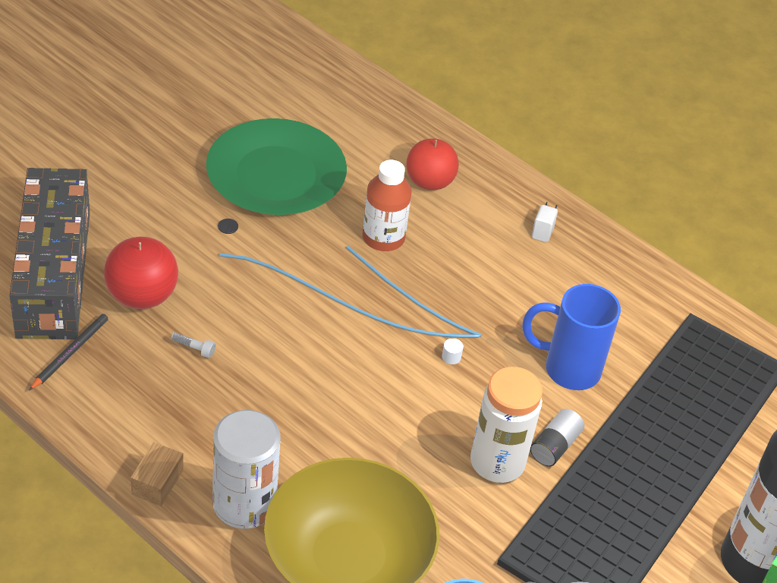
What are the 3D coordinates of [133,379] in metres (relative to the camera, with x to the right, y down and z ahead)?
(-0.283, 0.097, 1.697)

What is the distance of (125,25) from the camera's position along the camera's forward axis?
2110 mm

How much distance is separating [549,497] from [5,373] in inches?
24.00

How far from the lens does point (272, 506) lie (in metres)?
1.546

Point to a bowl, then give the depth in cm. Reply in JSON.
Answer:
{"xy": [351, 524], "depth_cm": 159.0}

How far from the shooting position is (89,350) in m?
1.719

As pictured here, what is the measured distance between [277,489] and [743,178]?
1.591 meters

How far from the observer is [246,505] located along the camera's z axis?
5.062ft

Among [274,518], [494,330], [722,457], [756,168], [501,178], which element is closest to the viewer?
[274,518]

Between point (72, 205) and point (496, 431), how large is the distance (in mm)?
566

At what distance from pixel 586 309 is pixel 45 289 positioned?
1.978ft

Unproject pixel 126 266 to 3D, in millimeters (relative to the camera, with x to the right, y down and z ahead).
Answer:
(-293, -28, 1714)

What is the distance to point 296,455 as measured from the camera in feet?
5.404

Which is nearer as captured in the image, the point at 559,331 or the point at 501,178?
the point at 559,331

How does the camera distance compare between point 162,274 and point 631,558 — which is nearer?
point 631,558

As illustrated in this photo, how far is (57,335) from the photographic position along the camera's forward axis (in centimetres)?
172.1

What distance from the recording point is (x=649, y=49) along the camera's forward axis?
3.170 meters

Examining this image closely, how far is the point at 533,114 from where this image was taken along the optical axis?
2.999 metres

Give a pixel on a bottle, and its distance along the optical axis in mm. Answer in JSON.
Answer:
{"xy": [387, 208], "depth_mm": 1810}
